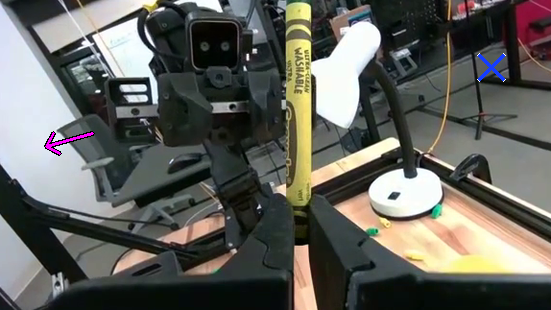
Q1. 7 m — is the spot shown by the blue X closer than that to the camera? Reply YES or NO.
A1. YES

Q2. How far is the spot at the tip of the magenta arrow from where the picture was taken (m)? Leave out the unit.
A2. 3.00

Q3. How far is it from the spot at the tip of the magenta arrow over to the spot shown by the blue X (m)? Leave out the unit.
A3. 4.49

